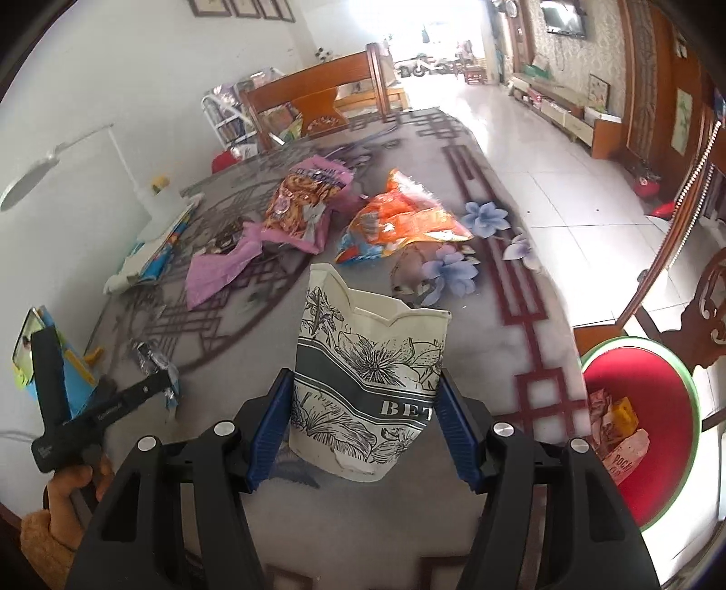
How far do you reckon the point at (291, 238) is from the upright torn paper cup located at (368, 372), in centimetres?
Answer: Approx. 24.9 centimetres.
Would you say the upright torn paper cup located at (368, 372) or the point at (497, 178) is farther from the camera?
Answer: The point at (497, 178).
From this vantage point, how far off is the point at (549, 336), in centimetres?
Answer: Approx. 18.8 centimetres.
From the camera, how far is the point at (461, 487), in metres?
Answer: Approx. 0.148 metres.
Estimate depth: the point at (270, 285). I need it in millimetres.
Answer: Approx. 314 millimetres.
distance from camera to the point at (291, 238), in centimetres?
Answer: Approx. 31.5 centimetres.
